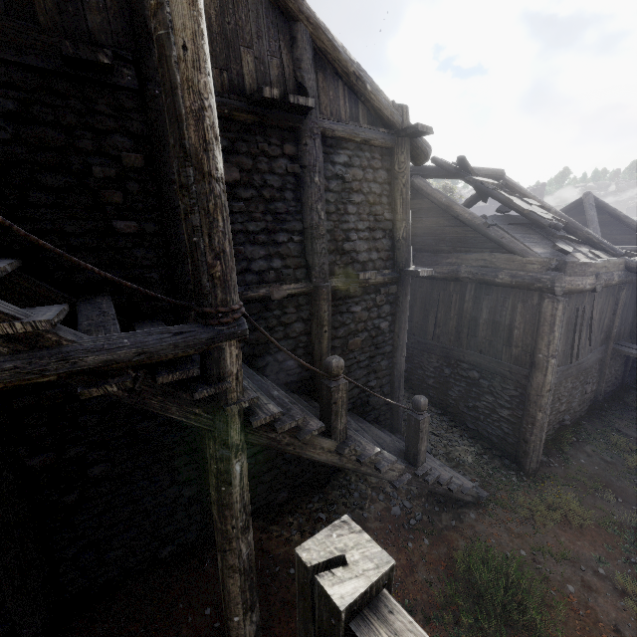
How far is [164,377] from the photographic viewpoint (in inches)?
113

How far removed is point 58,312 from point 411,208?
10578 millimetres

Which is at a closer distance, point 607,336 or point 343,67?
point 343,67

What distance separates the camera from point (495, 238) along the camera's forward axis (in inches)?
345

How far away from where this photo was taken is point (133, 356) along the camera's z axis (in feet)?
8.94

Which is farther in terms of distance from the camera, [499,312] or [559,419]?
[559,419]

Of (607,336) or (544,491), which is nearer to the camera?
(544,491)

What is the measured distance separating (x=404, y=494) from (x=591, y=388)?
790 cm

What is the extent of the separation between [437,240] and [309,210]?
20.1 ft

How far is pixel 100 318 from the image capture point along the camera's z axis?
3713mm

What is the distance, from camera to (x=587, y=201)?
56.6 ft

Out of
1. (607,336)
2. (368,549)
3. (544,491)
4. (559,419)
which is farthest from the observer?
(607,336)

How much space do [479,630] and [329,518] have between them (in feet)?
9.76

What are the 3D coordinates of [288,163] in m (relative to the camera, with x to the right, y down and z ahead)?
(-0.53, -2.70, 5.56)

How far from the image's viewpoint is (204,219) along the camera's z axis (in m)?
2.88

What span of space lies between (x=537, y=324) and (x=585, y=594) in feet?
17.5

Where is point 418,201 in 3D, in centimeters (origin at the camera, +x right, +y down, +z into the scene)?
(336, -393, 1071)

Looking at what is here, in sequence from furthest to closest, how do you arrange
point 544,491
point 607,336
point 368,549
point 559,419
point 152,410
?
1. point 607,336
2. point 559,419
3. point 544,491
4. point 152,410
5. point 368,549

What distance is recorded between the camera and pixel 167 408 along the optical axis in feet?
9.96

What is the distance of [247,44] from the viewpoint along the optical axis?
16.0 feet

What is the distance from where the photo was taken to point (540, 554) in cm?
638

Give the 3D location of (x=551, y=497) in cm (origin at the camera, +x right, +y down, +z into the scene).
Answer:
(550, 421, 751)

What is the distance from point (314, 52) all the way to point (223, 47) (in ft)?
5.37
